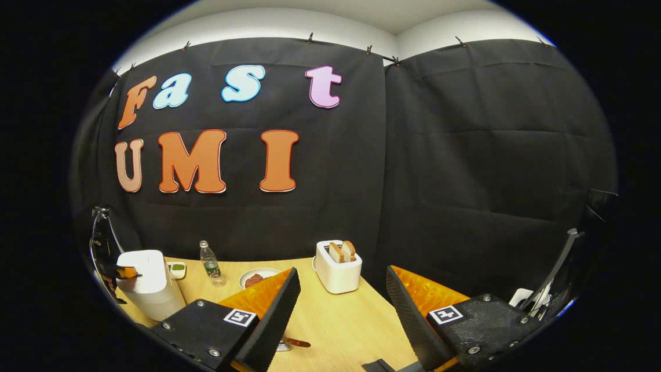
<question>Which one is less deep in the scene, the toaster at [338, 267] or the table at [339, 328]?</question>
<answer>table</answer>
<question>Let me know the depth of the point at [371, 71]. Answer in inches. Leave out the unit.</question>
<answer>34</answer>
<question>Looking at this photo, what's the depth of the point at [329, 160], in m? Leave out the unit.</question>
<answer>0.87</answer>
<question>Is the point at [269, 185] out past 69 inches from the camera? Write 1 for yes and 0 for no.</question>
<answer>0</answer>
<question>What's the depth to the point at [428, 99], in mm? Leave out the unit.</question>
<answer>741</answer>
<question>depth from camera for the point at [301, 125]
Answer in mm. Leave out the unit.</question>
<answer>793</answer>
